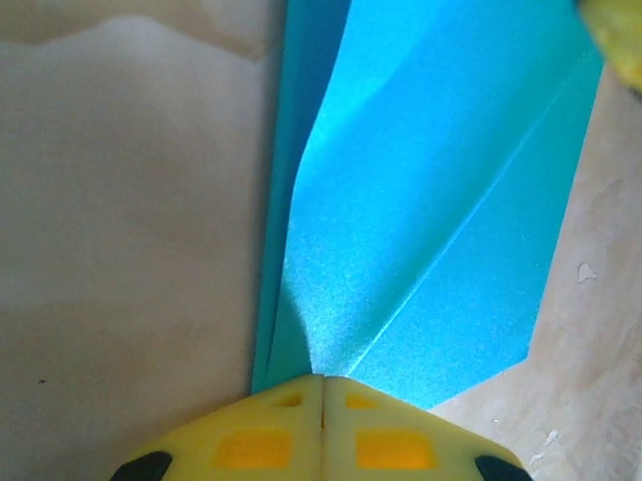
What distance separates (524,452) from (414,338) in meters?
0.102

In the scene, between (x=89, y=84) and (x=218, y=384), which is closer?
(x=89, y=84)

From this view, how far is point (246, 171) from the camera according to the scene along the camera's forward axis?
6.9cm

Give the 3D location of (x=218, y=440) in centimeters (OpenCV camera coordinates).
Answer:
(-1.4, 2.8, 6.9)

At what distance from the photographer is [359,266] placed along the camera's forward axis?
0.294ft

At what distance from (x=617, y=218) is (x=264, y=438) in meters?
0.142

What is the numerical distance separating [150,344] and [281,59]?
0.144 feet

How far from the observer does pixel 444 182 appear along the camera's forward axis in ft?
0.317

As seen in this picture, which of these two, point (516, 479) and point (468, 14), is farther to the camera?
point (468, 14)

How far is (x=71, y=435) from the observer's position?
6.7 centimetres

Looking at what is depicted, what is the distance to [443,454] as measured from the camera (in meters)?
0.065

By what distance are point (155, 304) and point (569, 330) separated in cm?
14.6

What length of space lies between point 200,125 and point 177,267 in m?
0.020

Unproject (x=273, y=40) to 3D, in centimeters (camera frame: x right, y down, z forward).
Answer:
(-0.6, -2.7, 6.5)

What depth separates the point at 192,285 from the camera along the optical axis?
0.070 meters

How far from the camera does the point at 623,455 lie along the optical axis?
0.277 metres

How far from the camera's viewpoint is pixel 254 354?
8.2 centimetres

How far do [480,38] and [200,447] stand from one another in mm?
82

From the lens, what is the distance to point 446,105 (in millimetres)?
90

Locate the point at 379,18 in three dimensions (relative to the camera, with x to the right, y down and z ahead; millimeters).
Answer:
(9, -34, 74)

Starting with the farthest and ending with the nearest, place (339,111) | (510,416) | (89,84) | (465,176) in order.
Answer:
(510,416), (465,176), (339,111), (89,84)

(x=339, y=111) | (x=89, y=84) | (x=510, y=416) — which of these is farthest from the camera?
(x=510, y=416)
